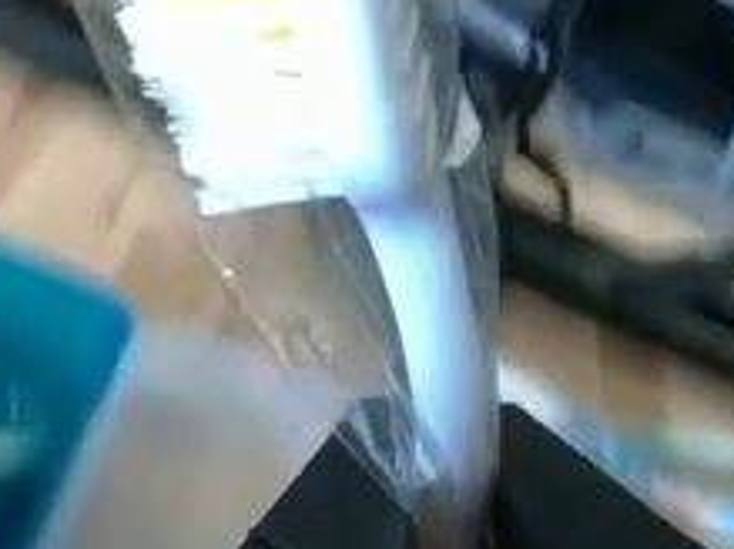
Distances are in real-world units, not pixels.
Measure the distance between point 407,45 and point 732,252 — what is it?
0.583 m

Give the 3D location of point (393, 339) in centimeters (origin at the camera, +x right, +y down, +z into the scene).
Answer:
(0.2, 0.5, 8.2)

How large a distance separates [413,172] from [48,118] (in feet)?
1.654

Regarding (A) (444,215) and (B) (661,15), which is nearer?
(A) (444,215)

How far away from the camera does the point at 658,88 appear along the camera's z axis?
2077mm

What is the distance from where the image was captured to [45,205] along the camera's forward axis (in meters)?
0.495

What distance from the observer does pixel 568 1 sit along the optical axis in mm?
536

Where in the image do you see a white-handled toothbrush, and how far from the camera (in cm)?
[326,71], 7.6 cm

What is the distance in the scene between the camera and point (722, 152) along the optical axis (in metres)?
2.134

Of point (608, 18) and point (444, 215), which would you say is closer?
point (444, 215)

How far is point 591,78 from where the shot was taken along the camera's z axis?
2.091 meters

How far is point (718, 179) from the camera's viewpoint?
216.8 centimetres

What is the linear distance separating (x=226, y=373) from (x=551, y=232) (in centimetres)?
26.4

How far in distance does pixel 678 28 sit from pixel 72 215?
5.642 feet

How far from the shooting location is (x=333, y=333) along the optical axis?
8.3 centimetres

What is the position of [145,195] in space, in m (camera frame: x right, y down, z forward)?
(-0.110, -0.039, 0.535)

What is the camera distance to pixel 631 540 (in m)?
0.075

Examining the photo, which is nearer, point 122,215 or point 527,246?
point 122,215
